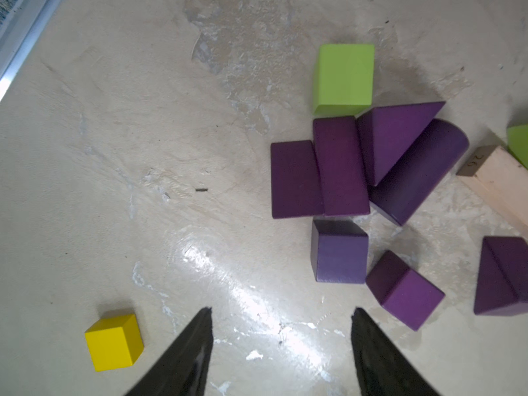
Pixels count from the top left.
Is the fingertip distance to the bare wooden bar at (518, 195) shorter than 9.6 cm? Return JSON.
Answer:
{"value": false}
